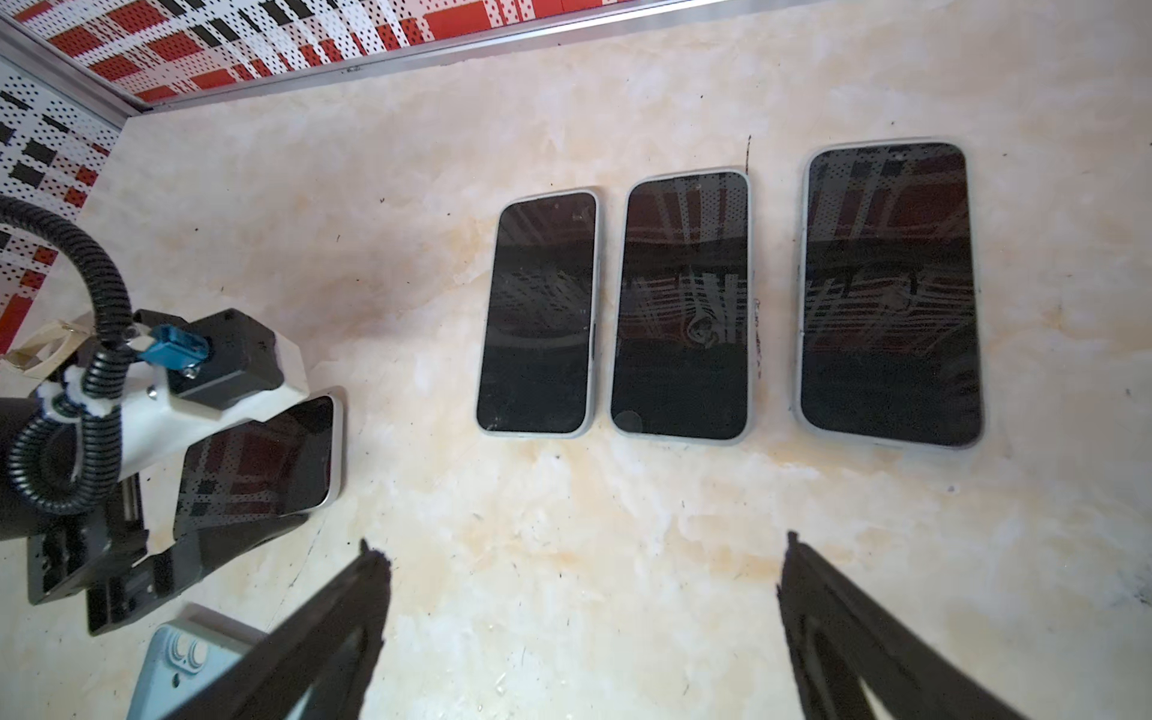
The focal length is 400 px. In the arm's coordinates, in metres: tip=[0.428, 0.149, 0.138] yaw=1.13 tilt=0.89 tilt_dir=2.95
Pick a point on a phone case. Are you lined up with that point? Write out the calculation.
Phone case: pixel (645, 436)
Spot straight below the gripper: (651, 550)
Gap right in the image ≈ 0.002 m
Gap up in the image ≈ 0.052 m
Image right, in the arm's axes = (cos(yaw), sin(yaw)) = (cos(1.13), sin(1.13)) = (0.427, 0.904)
Image up, in the arm's axes = (-sin(yaw), cos(yaw)) = (-0.904, 0.427)
Move = gap right × image right + gap up × image up = 0.002 × (0.427, 0.904) + 0.052 × (-0.904, 0.427) = (-0.046, 0.024) m
Target = tip + move = (0.428, 0.149) + (-0.046, 0.024) = (0.382, 0.173) m
Length of the move = √((-0.046)² + 0.024²) = 0.052 m
Lined up (within 0.02 m)? 0.052 ≥ 0.02, so no
